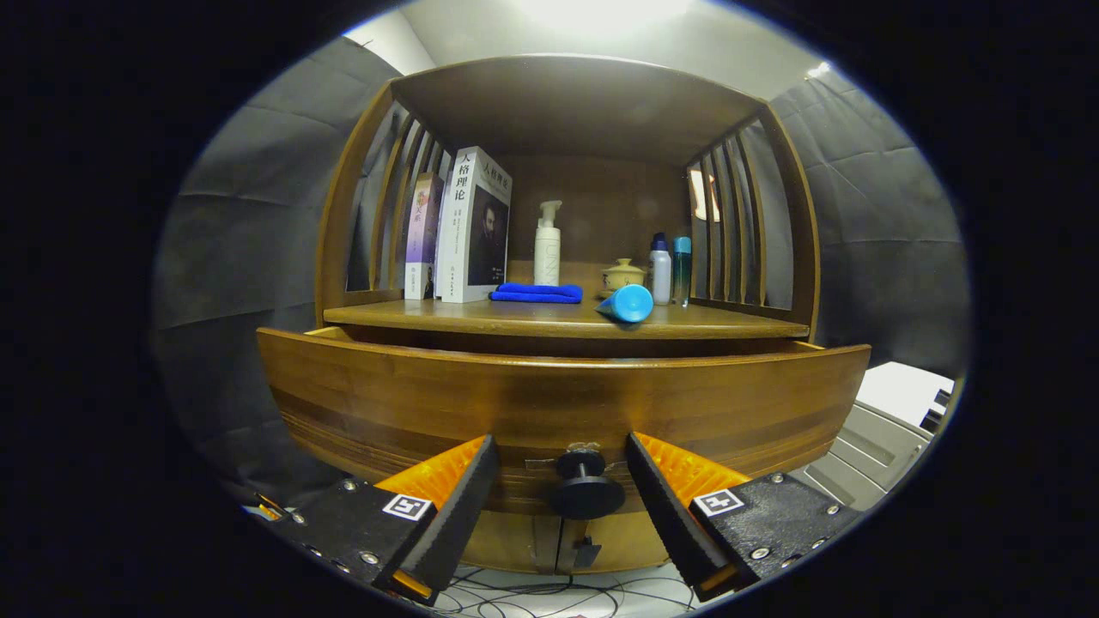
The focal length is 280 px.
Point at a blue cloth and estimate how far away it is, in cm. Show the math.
Location: (517, 293)
Edges: (494, 291), (582, 295)
Apparent size = sqrt((582 - 494)**2 + (295 - 291)**2) = 88 px
Physical size ~ 13.6 cm
Depth = focal length * physical size / apparent size = 280 * 13.6 / 88 = 43.3 cm
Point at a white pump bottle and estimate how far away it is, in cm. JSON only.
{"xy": [547, 234], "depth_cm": 45.6}
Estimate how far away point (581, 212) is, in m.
0.554
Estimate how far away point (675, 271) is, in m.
0.478
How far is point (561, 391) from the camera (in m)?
0.136
